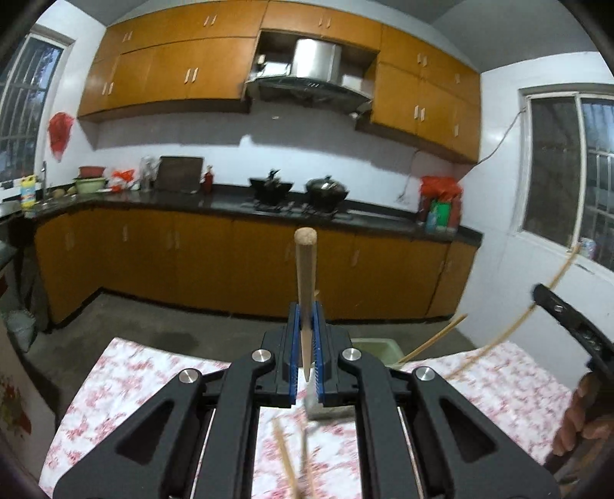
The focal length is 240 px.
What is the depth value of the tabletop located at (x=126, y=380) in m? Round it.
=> It's 0.3m away.
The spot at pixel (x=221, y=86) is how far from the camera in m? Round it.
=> Roughly 1.3m from the viewpoint.
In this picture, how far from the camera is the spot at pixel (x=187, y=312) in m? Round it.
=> Estimated at 1.5m.
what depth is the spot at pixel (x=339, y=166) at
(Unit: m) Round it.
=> 1.9m.
